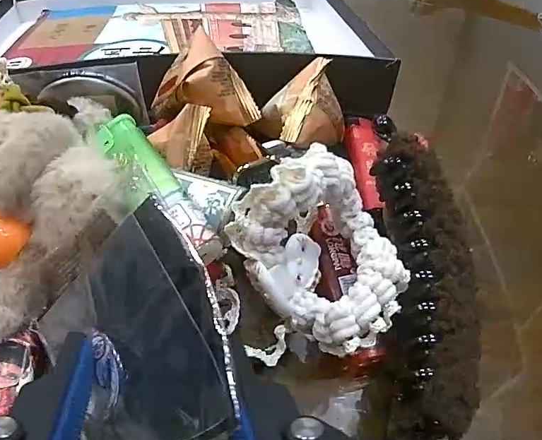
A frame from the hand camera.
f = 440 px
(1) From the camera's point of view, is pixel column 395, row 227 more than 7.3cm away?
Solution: Yes
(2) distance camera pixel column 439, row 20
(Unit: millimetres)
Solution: Approximately 464mm
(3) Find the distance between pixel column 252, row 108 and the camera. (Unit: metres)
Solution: Approximately 0.226m
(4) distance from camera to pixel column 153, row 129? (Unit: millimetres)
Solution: Approximately 198mm
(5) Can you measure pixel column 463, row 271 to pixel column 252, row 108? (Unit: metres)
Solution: Approximately 0.135m
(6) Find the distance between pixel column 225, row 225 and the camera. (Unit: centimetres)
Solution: Approximately 14.5cm
